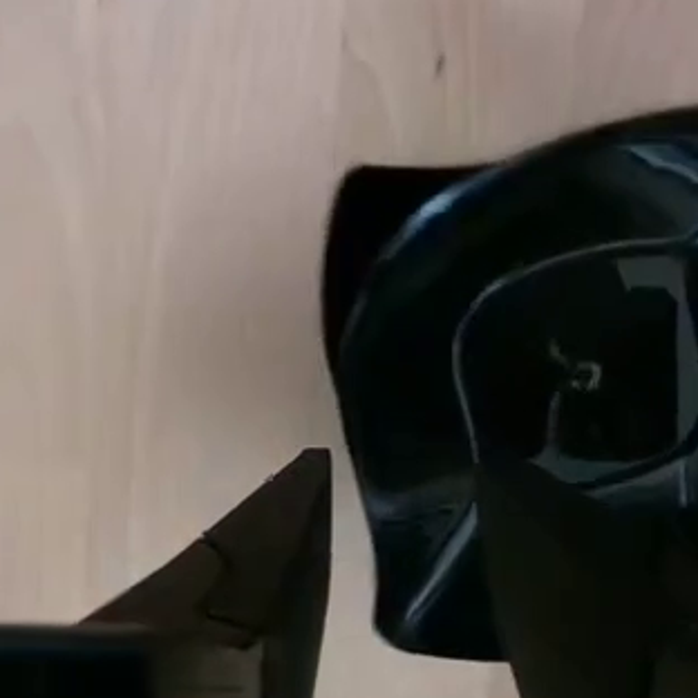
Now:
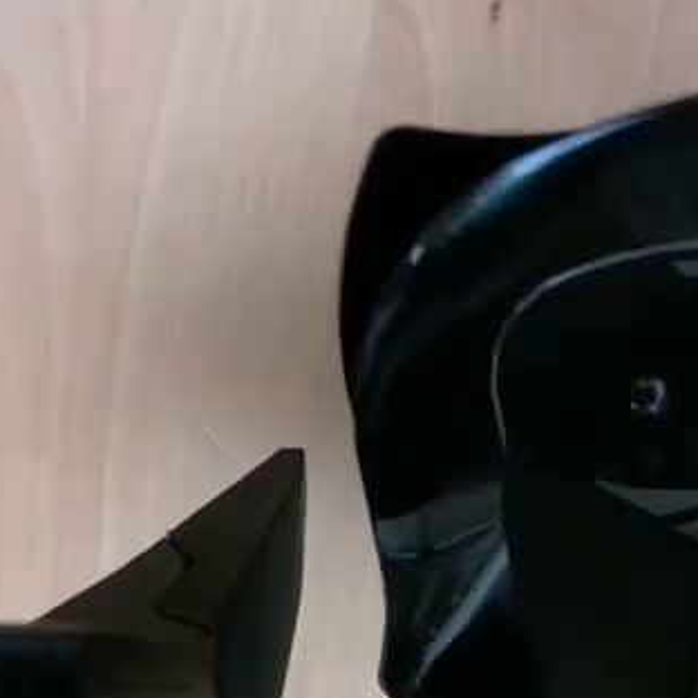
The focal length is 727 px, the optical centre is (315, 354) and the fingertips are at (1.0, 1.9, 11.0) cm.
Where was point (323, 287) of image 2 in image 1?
[308, 306]
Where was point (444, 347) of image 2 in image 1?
[404, 345]
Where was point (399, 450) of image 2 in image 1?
[380, 437]
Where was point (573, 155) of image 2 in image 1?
[505, 179]
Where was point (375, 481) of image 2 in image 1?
[356, 458]
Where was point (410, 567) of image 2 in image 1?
[390, 529]
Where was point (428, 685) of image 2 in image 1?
[411, 629]
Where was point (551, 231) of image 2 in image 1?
[492, 242]
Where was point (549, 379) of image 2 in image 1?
[492, 365]
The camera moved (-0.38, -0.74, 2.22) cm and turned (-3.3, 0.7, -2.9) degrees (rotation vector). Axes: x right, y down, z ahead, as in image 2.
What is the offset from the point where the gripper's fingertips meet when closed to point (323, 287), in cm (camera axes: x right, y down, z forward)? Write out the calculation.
Same point in image 1: (308, 306)
Lens distortion: small
Without the rotation = (308, 306) rotated by (3.3, -0.7, 2.9) degrees = (303, 263)
Disparity in y = 263 - 287 = -24 px
Pixels from centre = 263 - 354 = -91 px
Depth = (focal length * move down - pixels from centre * move ahead) / disparity = (727 * (-0.74) - (-91) * 2.22) / (-24) = (-537.98 - (-202.02)) / (-24) = -335.96 / (-24) = 14.0 cm
Right of the camera = (x - centre x) * depth / focal length = (323 - 315) * 14.0 / 727 = 0.2 cm
Down from the camera = (y - centre y) * depth / focal length = (287 - 354) * 14.0 / 727 = -1.3 cm
From the fingertips = (right, down, depth) - fingertips = (0.2, -1.3, 14.0) - (1.0, 1.9, 11.0) = (-0.8, -3.2, 3.0) cm
Between the fingers? no
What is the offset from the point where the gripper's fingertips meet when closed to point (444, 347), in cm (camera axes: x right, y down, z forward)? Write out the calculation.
Same point in image 1: (404, 345)
Lens distortion: small
Without the rotation = (404, 345) rotated by (3.3, -0.7, 2.9) degrees = (397, 307)
Disparity in x = 397 - 444 = -47 px
Pixels from centre = 397 - 315 = 82 px
Depth = (focal length * move right - pixels from centre * move ahead) / disparity = (727 * (-0.38) - 82 * 2.22) / (-47) = (-276.26 - 182.04) / (-47) = -458.3 / (-47) = 9.8 cm
Right of the camera = (x - centre x) * depth / focal length = (444 - 315) * 9.8 / 727 = 1.7 cm
Down from the camera = (y - centre y) * depth / focal length = (347 - 354) * 9.8 / 727 = -0.1 cm
From the fingertips = (right, down, depth) - fingertips = (1.7, -0.1, 9.8) - (1.0, 1.9, 11.0) = (0.7, -2.0, -1.2) cm
Between the fingers? no
